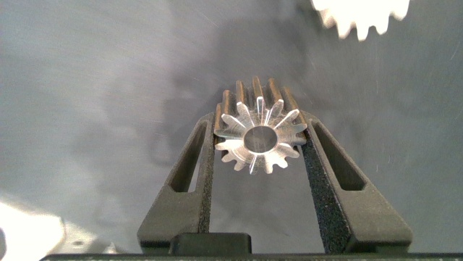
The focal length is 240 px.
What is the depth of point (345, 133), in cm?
16.4
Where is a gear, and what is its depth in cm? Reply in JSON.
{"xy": [261, 135], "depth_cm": 10.3}
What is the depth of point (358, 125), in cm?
16.2
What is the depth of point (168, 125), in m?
0.163
